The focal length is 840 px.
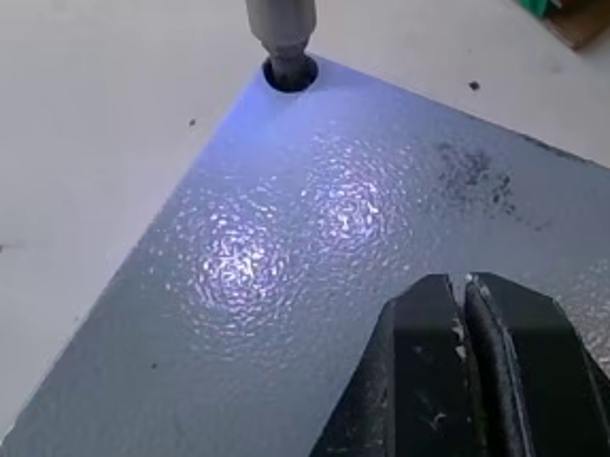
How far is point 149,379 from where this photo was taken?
103mm

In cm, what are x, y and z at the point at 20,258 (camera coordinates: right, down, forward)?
(-5.6, 0.6, 17.2)

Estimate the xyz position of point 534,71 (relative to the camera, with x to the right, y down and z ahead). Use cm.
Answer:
(5.4, -3.7, 19.2)

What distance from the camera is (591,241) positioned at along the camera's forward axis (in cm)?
10.7

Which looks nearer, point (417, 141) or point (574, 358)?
point (574, 358)

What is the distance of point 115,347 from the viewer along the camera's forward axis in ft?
0.345

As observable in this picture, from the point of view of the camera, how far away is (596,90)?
18.9 cm

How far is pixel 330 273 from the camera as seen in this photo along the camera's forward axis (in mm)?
108

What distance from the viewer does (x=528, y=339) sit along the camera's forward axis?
8.2cm

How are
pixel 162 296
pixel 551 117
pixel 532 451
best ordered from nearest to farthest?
pixel 532 451 → pixel 162 296 → pixel 551 117

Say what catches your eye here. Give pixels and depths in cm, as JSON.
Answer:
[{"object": "lid", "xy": [273, 343], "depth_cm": 10.4}]

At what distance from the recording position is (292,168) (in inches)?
4.57

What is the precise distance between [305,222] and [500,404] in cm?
4.4

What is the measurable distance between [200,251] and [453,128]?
3.9 centimetres

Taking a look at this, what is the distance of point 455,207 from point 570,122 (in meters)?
0.086

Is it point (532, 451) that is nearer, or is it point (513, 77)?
point (532, 451)

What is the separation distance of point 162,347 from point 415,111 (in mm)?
48

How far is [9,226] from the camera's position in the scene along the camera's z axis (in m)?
0.176
